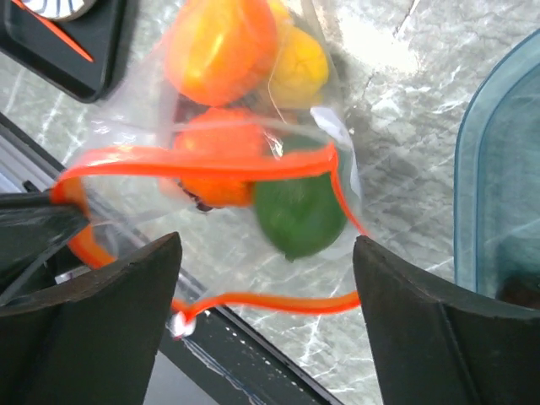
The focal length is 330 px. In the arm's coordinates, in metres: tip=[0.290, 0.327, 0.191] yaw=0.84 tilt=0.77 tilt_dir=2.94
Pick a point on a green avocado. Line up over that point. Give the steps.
Green avocado: pixel (302, 219)
Going straight down, the gripper lands at: (310, 211)
Error right in the image: about -0.006 m
Error up in the image: about -0.005 m
Image right, in the arm's axes = (cos(yaw), sin(yaw)) = (cos(0.84), sin(0.84)) = (0.667, 0.745)
Image up, in the arm's axes = (-sin(yaw), cos(yaw)) = (-0.745, 0.667)
Move = error right * image right + error up * image up = -0.006 * (0.667, 0.745) + (-0.005) * (-0.745, 0.667) = (0.000, -0.008) m
Goal = tip + move = (0.290, 0.327) + (0.000, -0.008) = (0.290, 0.319) m
Length of the move = sqrt(0.000^2 + (-0.008)^2) = 0.008 m
Lined up to begin with (within 0.02 m)? 0.008 < 0.02, so yes
